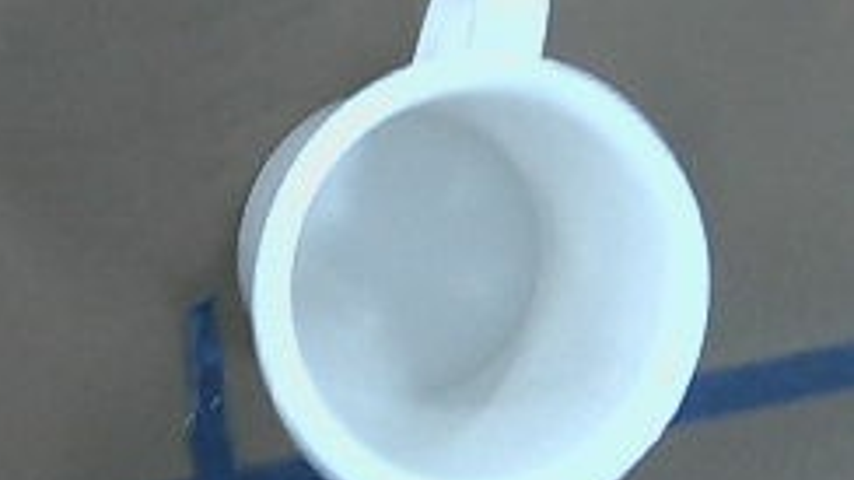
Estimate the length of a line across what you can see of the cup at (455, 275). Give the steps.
Real size ≈ 8.4 cm
Edge pixels: (273, 402), (656, 136)
Apparent size = √((656 - 273)² + (402 - 136)²) = 466 px
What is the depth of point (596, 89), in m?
0.292
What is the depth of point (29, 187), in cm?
33.4
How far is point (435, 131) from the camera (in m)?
0.324
